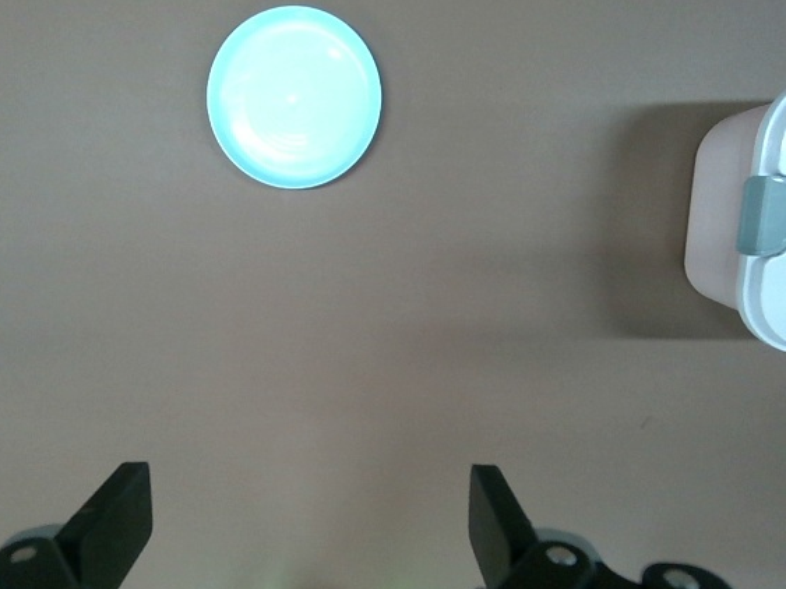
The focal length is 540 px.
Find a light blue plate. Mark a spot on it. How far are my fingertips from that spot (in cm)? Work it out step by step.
Where the fingertips would meet: at (309, 495), depth: about 16.4 cm
Light blue plate: at (293, 92), depth: about 57.8 cm
Forward = object depth - fingertip depth = 57.8 - 16.4 = 41.4 cm
Right of the fingertips: about -4.3 cm
Down from the fingertips: about -27.4 cm
Total distance = sqrt(forward^2 + right^2 + down^2) = sqrt(41.4^2 + (-4.3)^2 + (-27.4)^2) = 49.8 cm
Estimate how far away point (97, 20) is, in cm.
58.0
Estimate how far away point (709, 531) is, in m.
0.66
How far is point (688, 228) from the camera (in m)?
0.58
